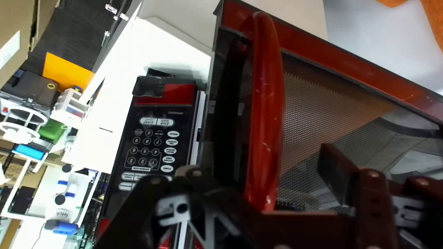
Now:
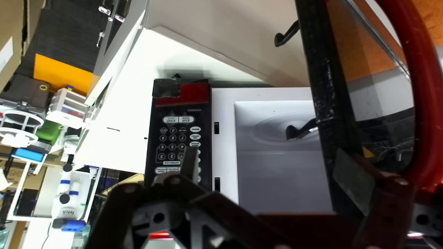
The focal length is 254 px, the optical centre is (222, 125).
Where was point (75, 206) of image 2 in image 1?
[69, 209]
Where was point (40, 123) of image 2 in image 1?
[43, 121]
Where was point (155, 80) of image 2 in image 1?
[138, 77]
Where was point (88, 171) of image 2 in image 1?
[86, 173]
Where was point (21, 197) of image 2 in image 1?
[18, 194]
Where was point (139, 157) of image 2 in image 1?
hidden
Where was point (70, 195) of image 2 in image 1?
[66, 197]
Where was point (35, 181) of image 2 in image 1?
[33, 179]
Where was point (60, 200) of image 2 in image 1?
[56, 200]
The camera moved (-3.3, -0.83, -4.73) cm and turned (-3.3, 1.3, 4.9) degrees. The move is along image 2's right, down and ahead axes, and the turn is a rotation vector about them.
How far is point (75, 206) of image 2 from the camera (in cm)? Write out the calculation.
Match in image 1: (69, 209)
Lens distortion: small
Corrected for the turn = (69, 209) rotated by (3.3, -1.3, -4.9) degrees = (71, 207)
Parallax in x = 71 - 75 = -4 px, too small to triangulate
Depth by eye ≈ 460.3 cm
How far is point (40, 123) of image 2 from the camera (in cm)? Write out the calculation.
Match in image 1: (43, 121)
Lens distortion: small
Corrected for the turn = (43, 121) rotated by (3.3, -1.3, -4.9) degrees = (34, 122)
Parallax in x = 34 - 40 = -6 px, too small to triangulate
Depth by eye ≈ 304.0 cm
